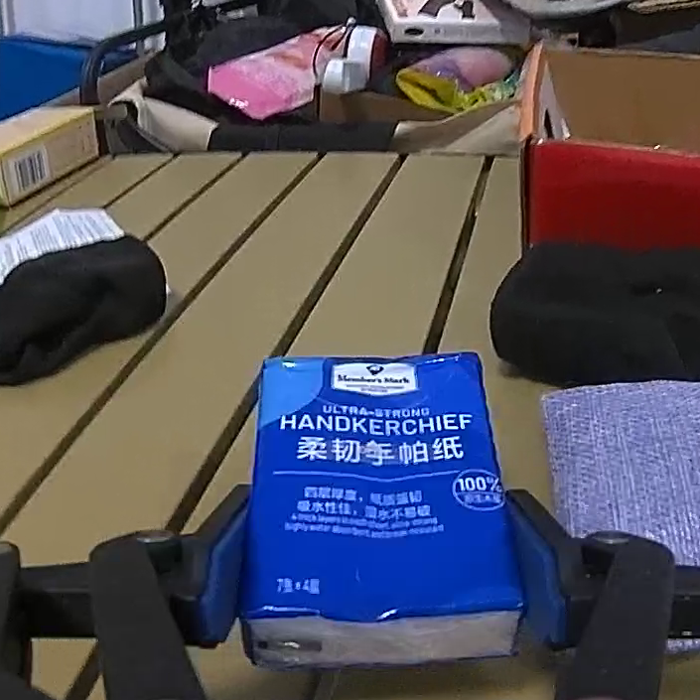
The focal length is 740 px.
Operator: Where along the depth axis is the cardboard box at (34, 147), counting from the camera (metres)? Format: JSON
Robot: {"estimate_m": 0.486}
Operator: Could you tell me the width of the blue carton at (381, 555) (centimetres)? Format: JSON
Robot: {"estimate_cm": 4.8}
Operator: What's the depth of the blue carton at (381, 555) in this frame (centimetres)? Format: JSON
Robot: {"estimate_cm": 12.6}
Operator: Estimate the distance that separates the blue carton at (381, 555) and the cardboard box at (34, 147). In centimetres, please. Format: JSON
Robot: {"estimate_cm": 47.1}
